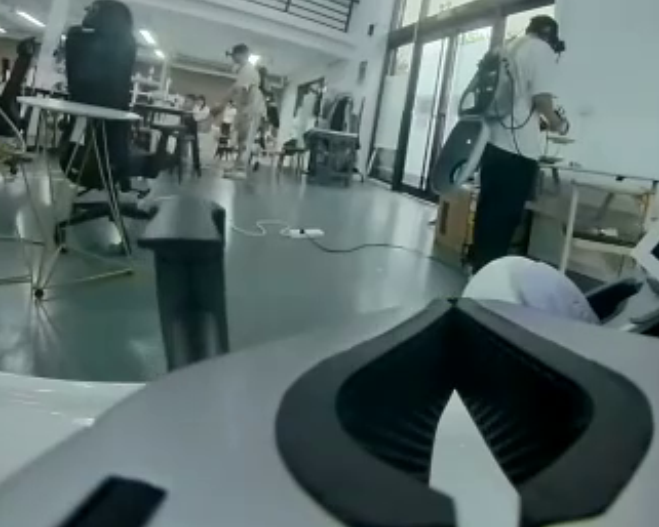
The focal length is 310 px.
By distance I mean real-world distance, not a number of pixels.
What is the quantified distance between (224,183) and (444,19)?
3.37m

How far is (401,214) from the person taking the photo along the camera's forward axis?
3057 mm

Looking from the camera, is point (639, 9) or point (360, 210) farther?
point (360, 210)

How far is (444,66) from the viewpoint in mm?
3117

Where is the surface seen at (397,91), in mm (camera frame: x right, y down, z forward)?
(916, -2605, 4164)

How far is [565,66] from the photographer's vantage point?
1.52 m

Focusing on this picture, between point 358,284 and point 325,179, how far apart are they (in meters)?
3.26

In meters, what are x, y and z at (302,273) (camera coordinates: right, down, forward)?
(-0.130, 0.051, 1.633)

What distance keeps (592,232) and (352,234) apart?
61.80 inches

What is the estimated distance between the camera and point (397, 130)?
168.51 inches

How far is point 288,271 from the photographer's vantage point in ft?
5.39

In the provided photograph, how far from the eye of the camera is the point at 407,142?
13.340 ft

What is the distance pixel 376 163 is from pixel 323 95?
1.66m

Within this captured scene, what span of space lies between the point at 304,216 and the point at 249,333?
1.57m

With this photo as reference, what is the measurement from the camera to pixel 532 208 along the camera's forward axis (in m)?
1.84

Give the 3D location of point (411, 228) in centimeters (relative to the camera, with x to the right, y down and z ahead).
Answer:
(67.6, -27.6, 257.0)

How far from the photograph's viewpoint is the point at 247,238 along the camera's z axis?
1977 mm

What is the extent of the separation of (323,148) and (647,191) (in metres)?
4.24

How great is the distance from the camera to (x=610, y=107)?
51.47 inches

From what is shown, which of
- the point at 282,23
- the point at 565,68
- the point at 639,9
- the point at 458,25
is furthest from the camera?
the point at 282,23

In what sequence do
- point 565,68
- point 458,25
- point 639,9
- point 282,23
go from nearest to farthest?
point 639,9
point 565,68
point 458,25
point 282,23

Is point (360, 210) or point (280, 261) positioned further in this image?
point (360, 210)
